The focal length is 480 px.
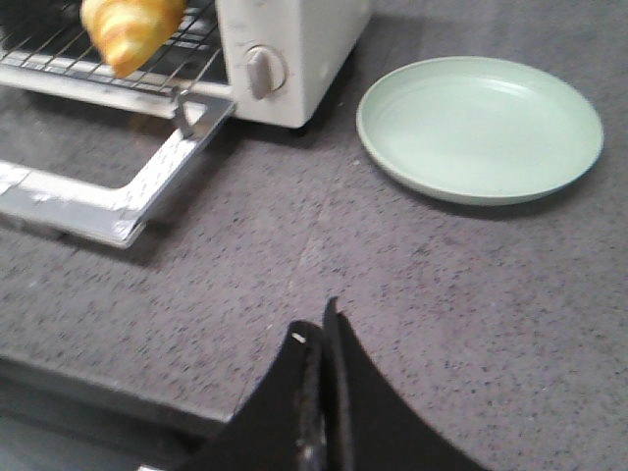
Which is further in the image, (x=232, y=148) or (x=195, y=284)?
(x=232, y=148)

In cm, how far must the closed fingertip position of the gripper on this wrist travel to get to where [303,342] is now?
2.0

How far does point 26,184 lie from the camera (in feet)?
1.19

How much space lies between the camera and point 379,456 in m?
0.06

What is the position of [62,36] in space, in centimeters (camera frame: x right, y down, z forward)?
(-25.5, -19.2, 49.9)

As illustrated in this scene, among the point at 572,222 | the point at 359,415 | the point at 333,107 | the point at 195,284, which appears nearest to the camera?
the point at 359,415

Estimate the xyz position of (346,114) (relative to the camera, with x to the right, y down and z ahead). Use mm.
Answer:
(35, -107, 469)

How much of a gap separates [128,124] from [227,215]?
16.5cm

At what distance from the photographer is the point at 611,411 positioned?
0.27 m

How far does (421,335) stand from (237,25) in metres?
0.25

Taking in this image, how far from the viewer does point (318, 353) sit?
0.10 meters

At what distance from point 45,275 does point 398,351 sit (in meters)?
0.25

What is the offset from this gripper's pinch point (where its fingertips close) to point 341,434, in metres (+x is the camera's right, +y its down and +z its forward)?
(0.001, -0.002, -0.047)

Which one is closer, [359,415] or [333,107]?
[359,415]

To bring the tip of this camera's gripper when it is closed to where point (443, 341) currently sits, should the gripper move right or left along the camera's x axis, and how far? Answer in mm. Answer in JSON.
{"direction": "right", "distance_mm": 78}

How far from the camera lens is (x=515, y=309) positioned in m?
0.31

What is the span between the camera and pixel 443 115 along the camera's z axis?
451mm

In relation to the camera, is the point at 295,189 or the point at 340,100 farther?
the point at 340,100

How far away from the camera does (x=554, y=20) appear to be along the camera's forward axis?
0.58 meters

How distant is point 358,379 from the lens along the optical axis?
0.277 ft

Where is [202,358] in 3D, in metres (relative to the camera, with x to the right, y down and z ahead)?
(-0.067, 0.083, 0.299)

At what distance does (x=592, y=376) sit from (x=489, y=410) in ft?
0.22

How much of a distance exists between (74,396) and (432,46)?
0.49m

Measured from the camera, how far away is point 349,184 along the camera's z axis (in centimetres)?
40.0

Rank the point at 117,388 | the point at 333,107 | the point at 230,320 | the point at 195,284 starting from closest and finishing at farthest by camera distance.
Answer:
the point at 117,388
the point at 230,320
the point at 195,284
the point at 333,107

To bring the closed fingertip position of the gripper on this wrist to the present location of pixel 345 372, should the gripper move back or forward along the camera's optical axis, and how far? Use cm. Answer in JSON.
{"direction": "back", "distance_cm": 3.0}

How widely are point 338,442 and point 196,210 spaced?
0.33 m
